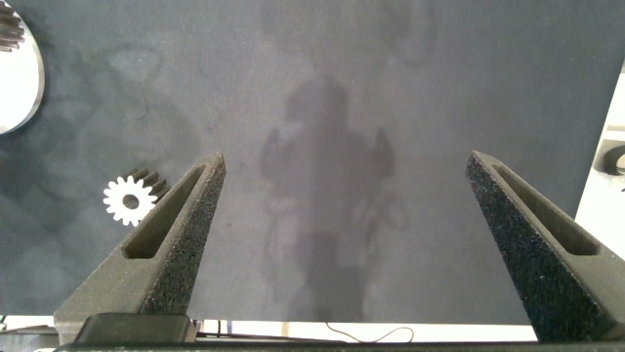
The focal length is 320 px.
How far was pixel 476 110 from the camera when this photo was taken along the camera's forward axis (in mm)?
312

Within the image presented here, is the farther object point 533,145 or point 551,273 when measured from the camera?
point 533,145

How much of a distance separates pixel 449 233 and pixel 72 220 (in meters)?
0.40

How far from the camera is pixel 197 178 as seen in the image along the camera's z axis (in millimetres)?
110

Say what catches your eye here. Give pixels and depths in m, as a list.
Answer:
- gear (131, 198): 0.302 m

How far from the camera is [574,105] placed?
0.31 meters

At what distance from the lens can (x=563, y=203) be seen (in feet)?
1.12

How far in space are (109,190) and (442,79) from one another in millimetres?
331

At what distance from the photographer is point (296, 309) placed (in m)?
0.37

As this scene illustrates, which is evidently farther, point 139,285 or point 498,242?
point 498,242

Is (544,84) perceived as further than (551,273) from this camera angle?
Yes

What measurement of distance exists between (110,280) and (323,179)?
26.3cm

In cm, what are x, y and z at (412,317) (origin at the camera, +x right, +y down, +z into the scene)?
(11.4, 16.8, 37.6)

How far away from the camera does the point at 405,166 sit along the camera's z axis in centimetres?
32.6

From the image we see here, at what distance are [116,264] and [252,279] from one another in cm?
29.9

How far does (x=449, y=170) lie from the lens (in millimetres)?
328

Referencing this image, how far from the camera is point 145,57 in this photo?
0.29m

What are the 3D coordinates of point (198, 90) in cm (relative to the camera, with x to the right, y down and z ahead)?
(-11.2, -8.2, 30.0)
